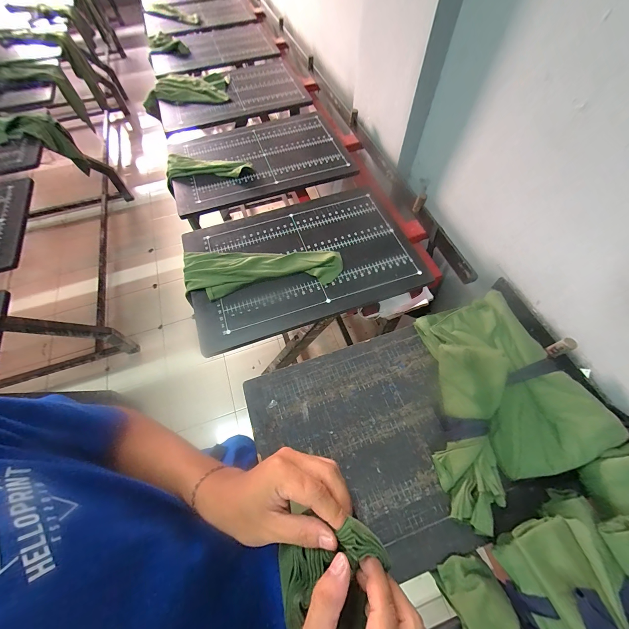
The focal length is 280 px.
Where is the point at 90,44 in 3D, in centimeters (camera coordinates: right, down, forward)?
(-137.9, -166.7, 172.8)

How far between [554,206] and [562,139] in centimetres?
11.7

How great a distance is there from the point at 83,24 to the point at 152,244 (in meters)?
1.282

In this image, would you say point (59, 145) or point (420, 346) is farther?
point (59, 145)

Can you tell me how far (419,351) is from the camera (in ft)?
2.033

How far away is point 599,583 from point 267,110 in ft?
4.733

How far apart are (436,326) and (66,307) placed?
1.874 metres

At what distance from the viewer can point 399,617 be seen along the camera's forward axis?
197mm

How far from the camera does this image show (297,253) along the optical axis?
0.748m

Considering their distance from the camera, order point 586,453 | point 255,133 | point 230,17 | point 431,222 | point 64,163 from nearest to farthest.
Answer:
point 586,453 → point 431,222 → point 255,133 → point 230,17 → point 64,163

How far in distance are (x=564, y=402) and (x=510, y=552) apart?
253 mm

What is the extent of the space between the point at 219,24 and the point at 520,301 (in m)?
1.877

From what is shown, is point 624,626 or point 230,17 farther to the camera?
point 230,17

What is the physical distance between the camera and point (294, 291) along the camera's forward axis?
702 mm

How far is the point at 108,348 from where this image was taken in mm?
1422

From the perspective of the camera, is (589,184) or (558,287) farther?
(558,287)

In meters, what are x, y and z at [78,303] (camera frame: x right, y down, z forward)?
(-1.308, -0.061, 1.555)

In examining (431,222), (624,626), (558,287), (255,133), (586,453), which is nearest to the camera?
(624,626)

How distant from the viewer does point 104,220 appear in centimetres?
177.5

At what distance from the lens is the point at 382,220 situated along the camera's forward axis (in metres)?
0.800

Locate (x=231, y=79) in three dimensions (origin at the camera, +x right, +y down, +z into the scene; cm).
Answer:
(-34.5, -98.0, 116.8)

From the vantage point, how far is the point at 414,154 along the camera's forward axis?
879 millimetres

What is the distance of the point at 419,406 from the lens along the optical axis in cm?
56.6
